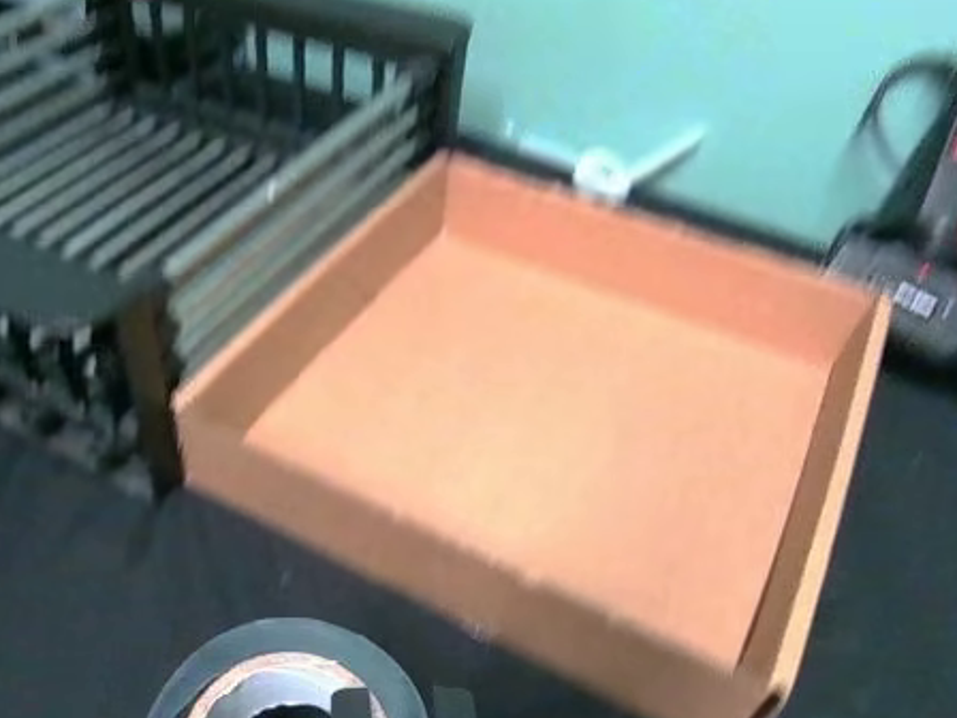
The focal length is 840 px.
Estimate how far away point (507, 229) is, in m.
0.398
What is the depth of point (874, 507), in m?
0.303
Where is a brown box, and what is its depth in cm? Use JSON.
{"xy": [569, 419], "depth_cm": 33.0}
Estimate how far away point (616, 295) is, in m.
0.387
